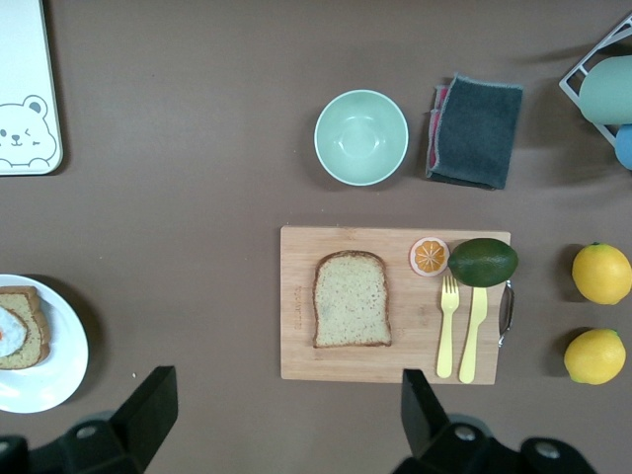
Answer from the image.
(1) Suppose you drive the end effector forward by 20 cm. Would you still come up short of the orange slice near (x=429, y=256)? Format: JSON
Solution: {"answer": true}
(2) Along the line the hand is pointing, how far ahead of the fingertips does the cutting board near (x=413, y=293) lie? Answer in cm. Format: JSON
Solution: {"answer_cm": 39}
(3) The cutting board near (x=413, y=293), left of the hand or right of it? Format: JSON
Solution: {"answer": "right"}
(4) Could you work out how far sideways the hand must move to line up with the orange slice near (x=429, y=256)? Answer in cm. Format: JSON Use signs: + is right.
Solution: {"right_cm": 17}
